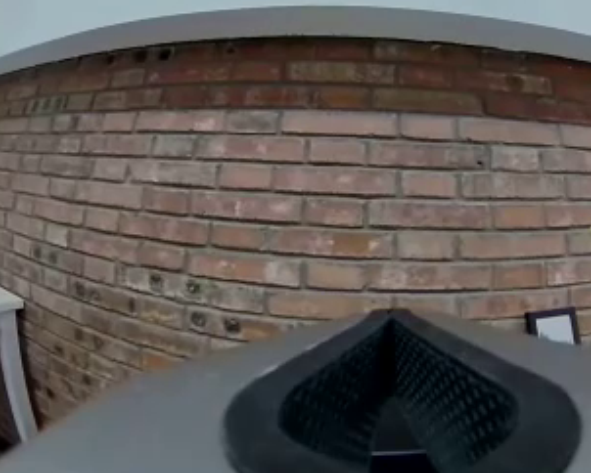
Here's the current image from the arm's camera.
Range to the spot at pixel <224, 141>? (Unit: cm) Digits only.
60.5

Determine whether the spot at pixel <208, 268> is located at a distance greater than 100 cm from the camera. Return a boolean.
False

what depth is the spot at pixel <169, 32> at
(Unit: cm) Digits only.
54.1

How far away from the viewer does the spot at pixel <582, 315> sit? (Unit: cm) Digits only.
43.7

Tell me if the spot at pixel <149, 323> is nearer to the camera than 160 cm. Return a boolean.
True

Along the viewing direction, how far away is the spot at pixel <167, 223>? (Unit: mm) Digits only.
644

